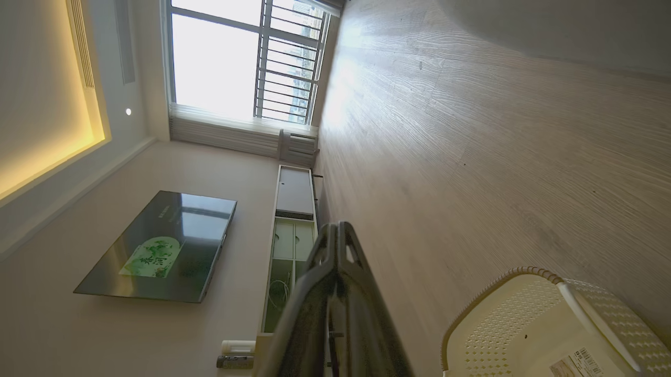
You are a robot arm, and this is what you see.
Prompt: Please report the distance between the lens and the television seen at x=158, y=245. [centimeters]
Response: 197 centimeters

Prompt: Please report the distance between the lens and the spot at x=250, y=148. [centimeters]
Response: 377 centimeters

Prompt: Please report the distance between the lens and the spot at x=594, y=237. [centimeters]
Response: 40 centimeters

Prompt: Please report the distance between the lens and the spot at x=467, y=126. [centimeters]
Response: 73 centimeters

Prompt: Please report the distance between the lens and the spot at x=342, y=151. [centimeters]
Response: 216 centimeters

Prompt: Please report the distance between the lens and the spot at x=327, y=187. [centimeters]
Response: 262 centimeters

